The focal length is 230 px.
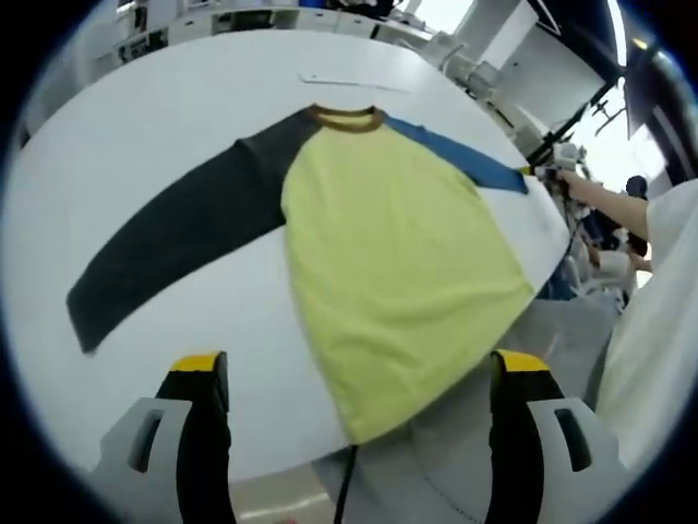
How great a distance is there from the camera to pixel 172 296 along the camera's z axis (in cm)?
16.5

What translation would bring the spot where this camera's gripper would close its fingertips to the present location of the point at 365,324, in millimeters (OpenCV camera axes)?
(9, 14, 91)

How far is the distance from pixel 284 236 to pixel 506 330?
32.2 cm

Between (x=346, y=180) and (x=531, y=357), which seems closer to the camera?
(x=531, y=357)

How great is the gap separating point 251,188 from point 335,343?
18.9 centimetres

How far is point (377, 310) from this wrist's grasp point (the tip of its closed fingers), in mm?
103

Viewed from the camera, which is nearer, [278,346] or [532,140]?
[278,346]

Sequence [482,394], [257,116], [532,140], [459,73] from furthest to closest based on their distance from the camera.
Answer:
1. [459,73]
2. [532,140]
3. [257,116]
4. [482,394]

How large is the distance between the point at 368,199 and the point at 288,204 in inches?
3.87

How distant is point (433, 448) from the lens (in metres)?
0.18

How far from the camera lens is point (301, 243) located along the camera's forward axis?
0.23m

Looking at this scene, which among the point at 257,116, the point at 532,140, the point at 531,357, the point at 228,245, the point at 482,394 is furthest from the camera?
the point at 532,140

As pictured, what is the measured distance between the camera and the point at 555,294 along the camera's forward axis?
0.64m

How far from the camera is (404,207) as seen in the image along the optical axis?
0.967ft

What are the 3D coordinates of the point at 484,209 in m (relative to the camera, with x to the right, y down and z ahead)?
(0.225, -0.085, 0.364)

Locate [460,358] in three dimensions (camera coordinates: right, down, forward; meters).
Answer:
(0.120, 0.119, 0.234)

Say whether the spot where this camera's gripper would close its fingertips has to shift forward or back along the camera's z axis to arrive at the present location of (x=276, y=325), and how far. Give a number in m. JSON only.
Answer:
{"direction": "forward", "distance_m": 0.067}

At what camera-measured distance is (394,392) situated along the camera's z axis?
0.645 feet

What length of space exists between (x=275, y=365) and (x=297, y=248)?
11.3cm

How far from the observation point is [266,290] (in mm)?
201

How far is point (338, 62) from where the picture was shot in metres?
0.47

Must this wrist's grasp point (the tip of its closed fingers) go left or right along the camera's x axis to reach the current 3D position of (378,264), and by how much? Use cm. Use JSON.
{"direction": "right", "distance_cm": 2.4}

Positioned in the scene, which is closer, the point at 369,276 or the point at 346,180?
the point at 369,276

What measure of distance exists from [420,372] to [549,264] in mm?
426

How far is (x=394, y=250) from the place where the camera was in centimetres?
26.2

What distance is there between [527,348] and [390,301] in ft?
0.86

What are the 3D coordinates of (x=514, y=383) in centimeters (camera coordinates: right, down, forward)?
(6.2, 5.0, 6.6)
